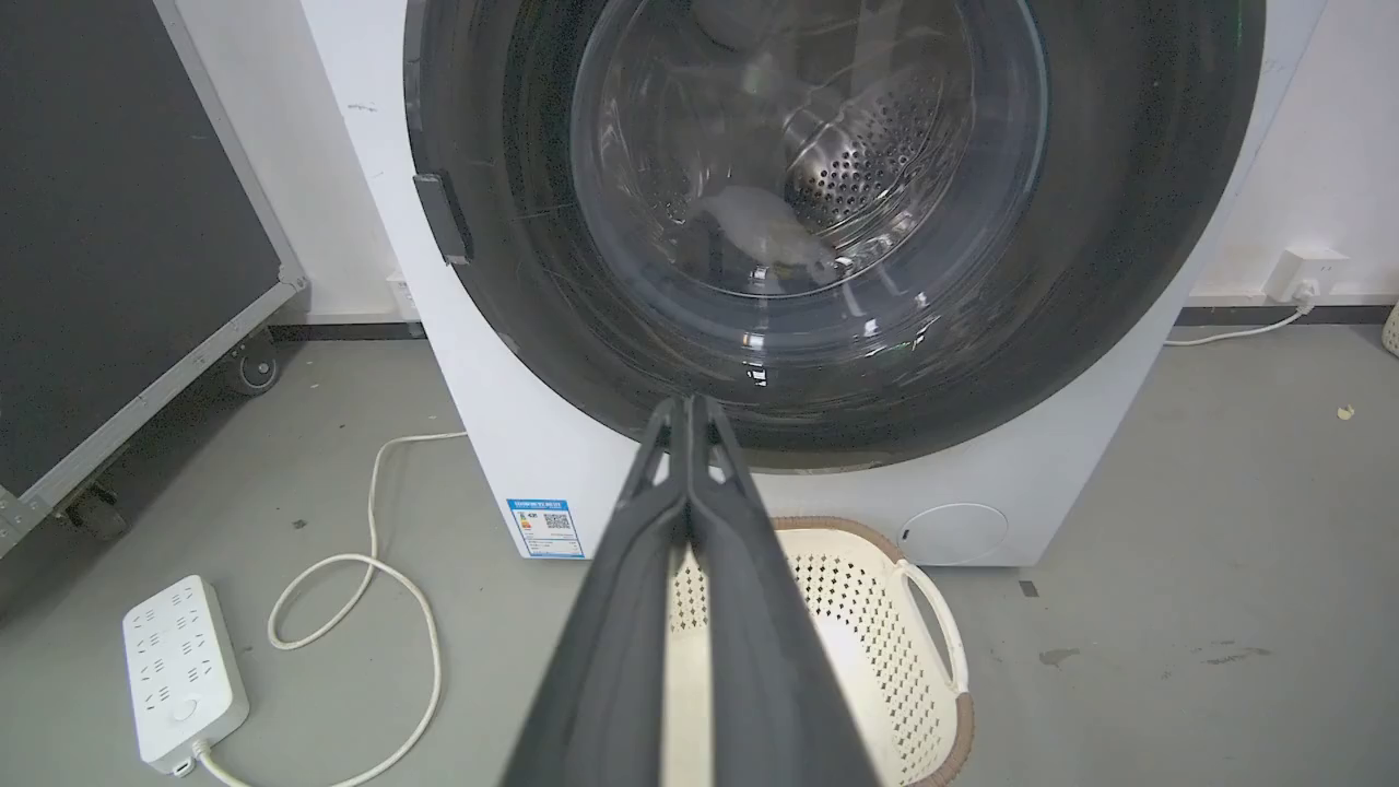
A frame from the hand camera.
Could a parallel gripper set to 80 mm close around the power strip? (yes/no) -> No.
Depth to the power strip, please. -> The power strip sits about 569 mm away.
